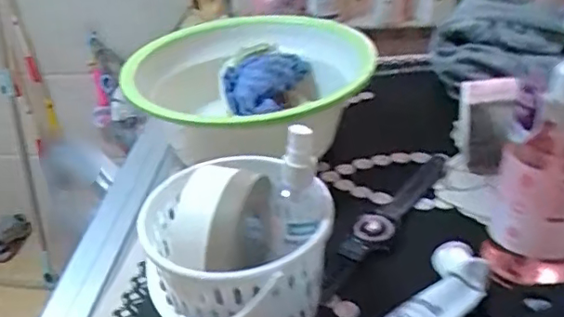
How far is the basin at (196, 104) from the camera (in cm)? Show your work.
Opposite edges: (119, 83), (376, 67)
Physical span ≈ 29.0 cm
Apparent span = √((376 - 119)² + (83 - 67)²) = 257 px
Focal length ≈ 570 px
Depth = focal length · physical span / apparent span = 570 · 29.0 / 257 = 64.3 cm
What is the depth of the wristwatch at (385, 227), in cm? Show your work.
Opposite edges: (441, 154), (322, 303)
Physical span ≈ 17.7 cm
Apparent span = √((441 - 322)² + (303 - 154)²) = 191 px
Depth = focal length · physical span / apparent span = 570 · 17.7 / 191 = 52.8 cm
